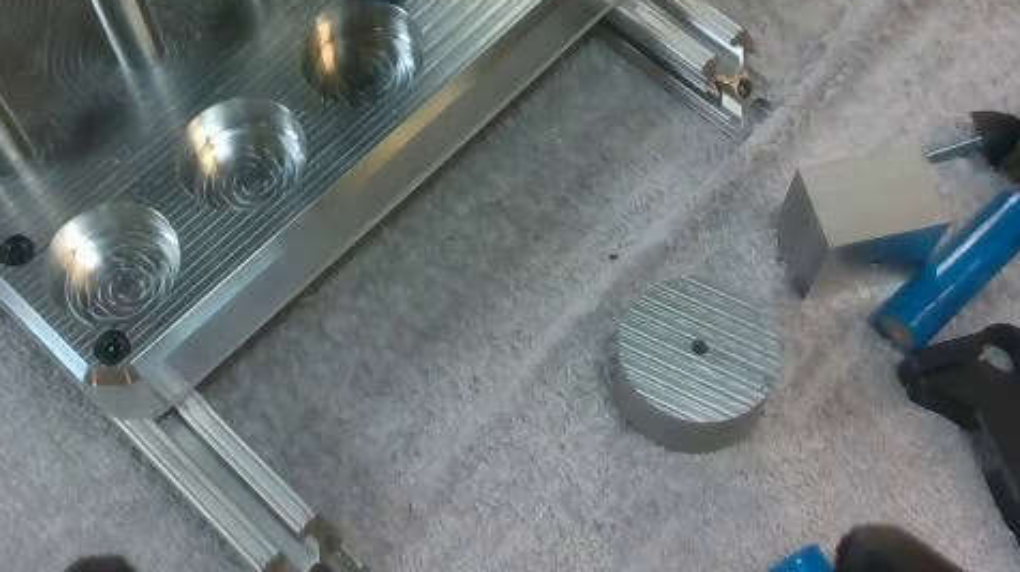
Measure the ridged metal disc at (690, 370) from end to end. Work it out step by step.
True size ≈ 5.2 cm
Edges: (665, 447), (717, 291)
Apparent size = √((717 − 665)² + (447 − 291)²) = 164 px
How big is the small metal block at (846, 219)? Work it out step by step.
True size ≈ 5.2 cm
Edges: (779, 237), (939, 196)
Apparent size = √((939 − 779)² + (237 − 196)²) = 165 px
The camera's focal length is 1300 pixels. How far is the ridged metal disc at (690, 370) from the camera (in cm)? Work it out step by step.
Depth = focal length × true size / apparent size = 1300 × 5.2 / 164 = 41.2 cm
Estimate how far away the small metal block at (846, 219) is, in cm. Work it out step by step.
Depth = focal length × true size / apparent size = 1300 × 5.2 / 165 = 41.0 cm
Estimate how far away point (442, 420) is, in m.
0.423
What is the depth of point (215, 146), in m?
0.409
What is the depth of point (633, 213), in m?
0.455
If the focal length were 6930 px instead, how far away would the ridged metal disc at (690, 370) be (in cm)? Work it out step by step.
Depth = focal length × true size / apparent size = 6930 × 5.2 / 164 = 219.7 cm
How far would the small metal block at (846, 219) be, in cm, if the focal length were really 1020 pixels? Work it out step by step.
Depth = focal length × true size / apparent size = 1020 × 5.2 / 165 = 32.1 cm
